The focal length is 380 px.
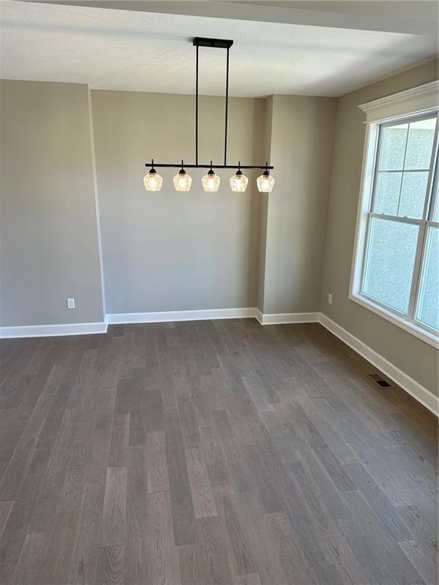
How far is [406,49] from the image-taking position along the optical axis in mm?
2600

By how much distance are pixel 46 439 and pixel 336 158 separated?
12.9 feet

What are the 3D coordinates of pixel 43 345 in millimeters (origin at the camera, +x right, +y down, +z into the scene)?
(-1880, 565, 4066)

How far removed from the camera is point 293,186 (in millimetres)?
4406

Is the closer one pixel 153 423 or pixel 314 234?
pixel 153 423

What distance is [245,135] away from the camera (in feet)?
14.5

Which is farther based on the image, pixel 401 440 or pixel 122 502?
pixel 401 440

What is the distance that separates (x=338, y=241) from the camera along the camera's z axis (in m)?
4.35

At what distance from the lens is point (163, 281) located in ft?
15.3

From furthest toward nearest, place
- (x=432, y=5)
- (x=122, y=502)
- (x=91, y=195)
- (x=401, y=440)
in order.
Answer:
(x=91, y=195)
(x=401, y=440)
(x=122, y=502)
(x=432, y=5)

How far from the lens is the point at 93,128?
4102 millimetres

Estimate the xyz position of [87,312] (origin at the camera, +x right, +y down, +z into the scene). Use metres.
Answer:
(-1.51, 0.23, 4.36)

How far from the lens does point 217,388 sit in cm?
326

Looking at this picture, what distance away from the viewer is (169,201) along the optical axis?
4438 mm

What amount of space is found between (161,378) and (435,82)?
3.15 metres

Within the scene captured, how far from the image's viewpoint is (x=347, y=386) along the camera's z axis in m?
3.32

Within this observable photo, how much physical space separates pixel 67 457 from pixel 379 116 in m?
3.71

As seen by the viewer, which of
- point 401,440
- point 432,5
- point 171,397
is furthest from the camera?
point 171,397

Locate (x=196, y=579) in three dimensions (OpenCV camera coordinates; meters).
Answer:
(-0.10, 1.27, 1.69)

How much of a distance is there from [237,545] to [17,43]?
333 cm

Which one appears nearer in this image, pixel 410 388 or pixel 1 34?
pixel 1 34

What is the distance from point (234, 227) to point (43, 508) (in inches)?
136

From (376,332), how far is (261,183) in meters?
1.86
